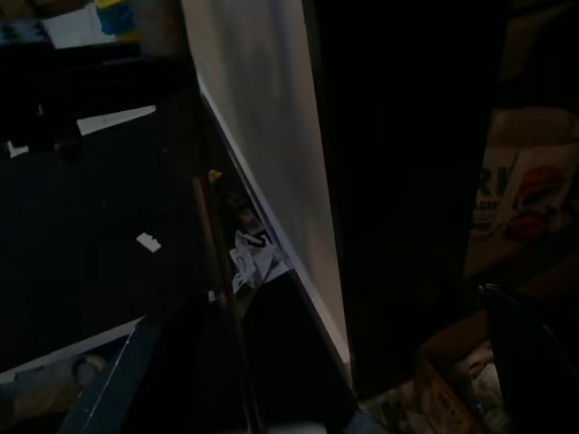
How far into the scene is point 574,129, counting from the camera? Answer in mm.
834 millimetres
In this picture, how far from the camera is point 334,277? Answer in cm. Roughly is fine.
63 centimetres
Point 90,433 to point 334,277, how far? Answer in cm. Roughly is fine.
57 centimetres
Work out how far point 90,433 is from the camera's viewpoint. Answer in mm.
67 millimetres
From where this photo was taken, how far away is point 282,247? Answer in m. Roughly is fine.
1.00 metres
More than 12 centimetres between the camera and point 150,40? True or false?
true
